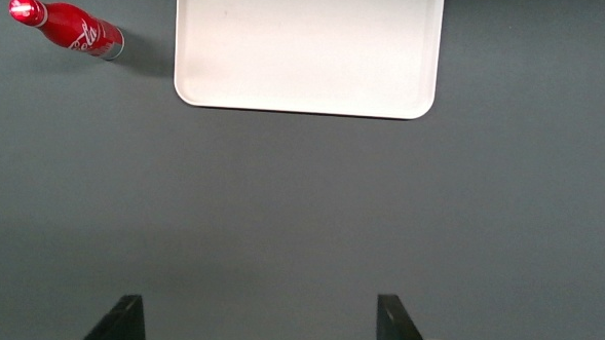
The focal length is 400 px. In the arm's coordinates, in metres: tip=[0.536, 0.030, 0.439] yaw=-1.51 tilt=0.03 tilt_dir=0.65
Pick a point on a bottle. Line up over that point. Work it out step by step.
Bottle: pixel (67, 26)
Spot straight below the gripper: (280, 170)
Gap right in the picture ≈ -0.243 m
Gap up in the picture ≈ 0.188 m
Picture right, in the arm's axes = (cos(yaw), sin(yaw)) = (cos(-1.51), sin(-1.51)) = (0.061, -0.998)
Picture up, in the arm's axes = (-sin(yaw), cos(yaw)) = (0.998, 0.061)
Move = gap right × picture right + gap up × picture up = -0.243 × (0.061, -0.998) + 0.188 × (0.998, 0.061) = (0.173, 0.254) m
Target = tip + move = (0.536, 0.030) + (0.173, 0.254) = (0.709, 0.284) m
Length of the move = √(0.173² + 0.254²) = 0.307 m
Lined up before moving (within 0.02 m)? 0.307 ≥ 0.02, so no
